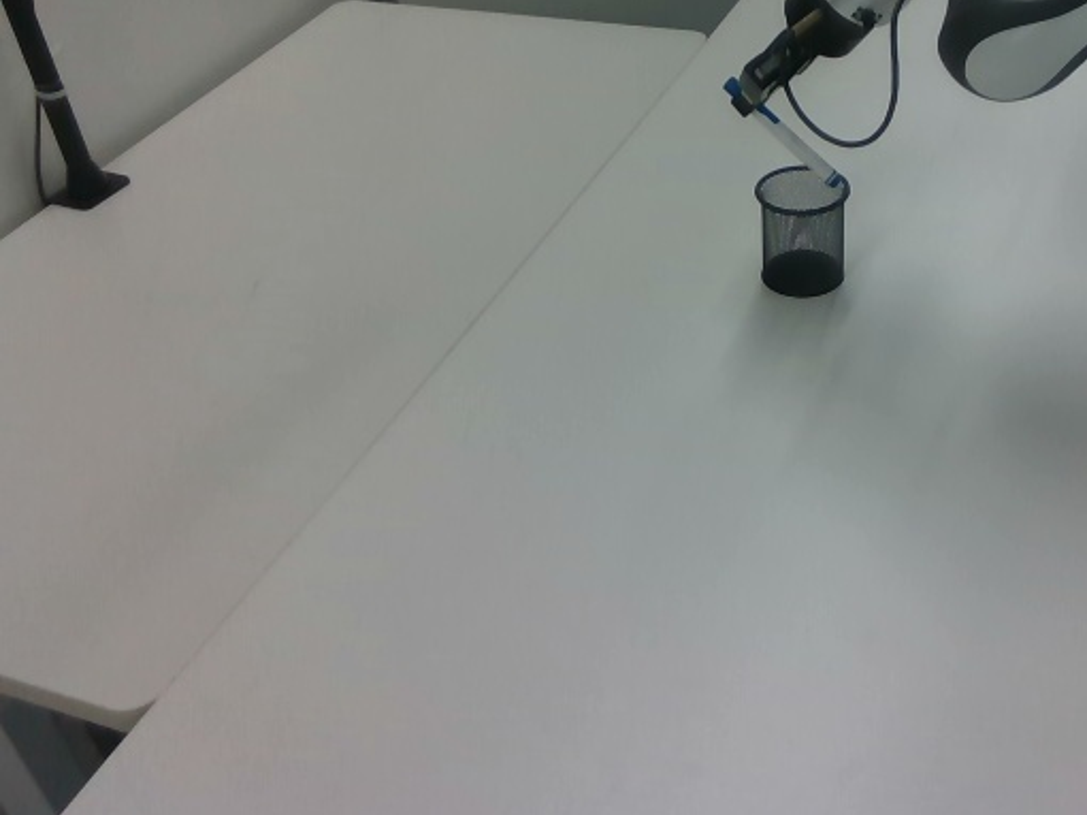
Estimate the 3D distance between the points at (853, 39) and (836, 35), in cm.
1.8
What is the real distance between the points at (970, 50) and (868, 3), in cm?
11.8
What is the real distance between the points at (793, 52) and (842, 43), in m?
0.044
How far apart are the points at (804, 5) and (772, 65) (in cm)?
6.1
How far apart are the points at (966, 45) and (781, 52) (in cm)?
20.6
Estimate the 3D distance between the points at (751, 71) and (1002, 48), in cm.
24.7
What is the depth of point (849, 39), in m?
1.091
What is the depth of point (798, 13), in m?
1.092
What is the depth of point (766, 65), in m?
1.120
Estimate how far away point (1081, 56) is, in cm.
95.4
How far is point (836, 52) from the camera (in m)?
1.106
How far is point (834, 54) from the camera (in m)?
1.109
